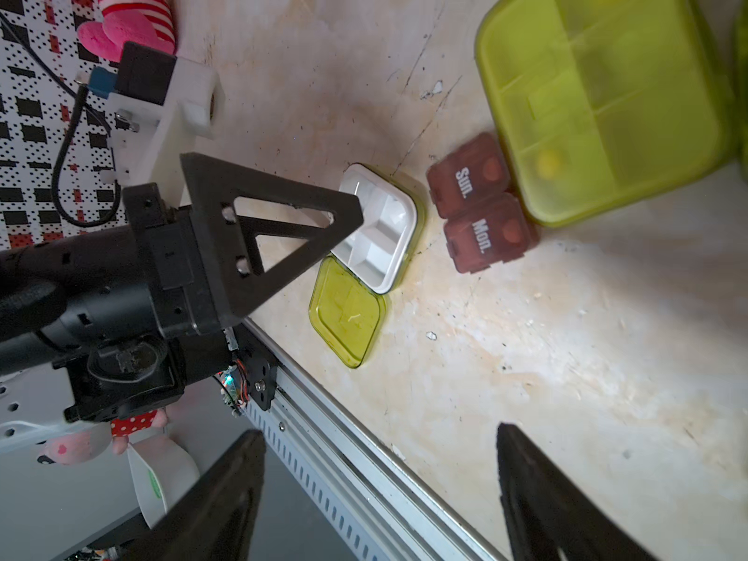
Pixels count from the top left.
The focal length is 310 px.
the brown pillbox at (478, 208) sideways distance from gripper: 1.9 inches to the right
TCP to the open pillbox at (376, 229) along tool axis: 5.9 inches
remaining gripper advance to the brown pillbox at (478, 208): 3.5 inches
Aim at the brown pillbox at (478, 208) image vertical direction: up
